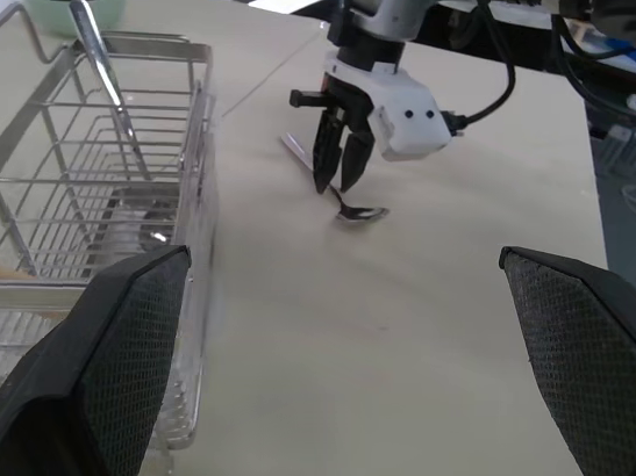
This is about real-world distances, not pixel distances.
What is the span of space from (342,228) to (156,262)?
0.30 metres

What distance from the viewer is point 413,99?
12.22 inches

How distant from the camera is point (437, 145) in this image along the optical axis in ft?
1.01

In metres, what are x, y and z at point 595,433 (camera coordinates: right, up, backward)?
(0.042, -0.030, -0.071)

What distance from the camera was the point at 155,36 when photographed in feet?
0.89

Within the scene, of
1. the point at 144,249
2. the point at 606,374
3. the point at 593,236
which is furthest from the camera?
the point at 593,236

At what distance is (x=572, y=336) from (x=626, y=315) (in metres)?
0.01

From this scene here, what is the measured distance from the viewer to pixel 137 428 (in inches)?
2.84

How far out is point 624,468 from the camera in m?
0.07

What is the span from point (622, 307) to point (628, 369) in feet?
0.03

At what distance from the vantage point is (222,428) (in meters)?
0.25

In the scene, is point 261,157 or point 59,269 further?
point 261,157

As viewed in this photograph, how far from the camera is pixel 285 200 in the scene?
394 mm

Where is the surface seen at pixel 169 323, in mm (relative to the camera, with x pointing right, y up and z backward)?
(-29, -17, -89)

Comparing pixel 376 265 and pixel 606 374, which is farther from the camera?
pixel 376 265

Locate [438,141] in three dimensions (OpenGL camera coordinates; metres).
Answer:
(0.081, 0.065, -0.308)

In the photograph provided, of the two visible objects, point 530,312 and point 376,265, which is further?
point 376,265

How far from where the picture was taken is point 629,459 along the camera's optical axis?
0.06 meters

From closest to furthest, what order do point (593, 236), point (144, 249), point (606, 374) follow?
point (606, 374), point (144, 249), point (593, 236)

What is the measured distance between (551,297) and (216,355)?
0.23 meters

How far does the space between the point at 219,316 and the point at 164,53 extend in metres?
0.17

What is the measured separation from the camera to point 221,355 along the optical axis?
28.1 cm

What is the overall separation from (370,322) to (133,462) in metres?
0.25
